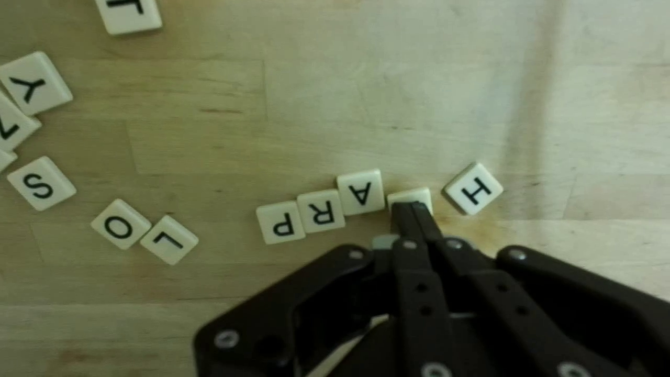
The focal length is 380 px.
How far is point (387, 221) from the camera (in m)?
0.18
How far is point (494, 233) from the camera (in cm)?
18.3
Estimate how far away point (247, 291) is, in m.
0.19
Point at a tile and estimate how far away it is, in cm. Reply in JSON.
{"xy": [31, 79], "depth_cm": 14.0}
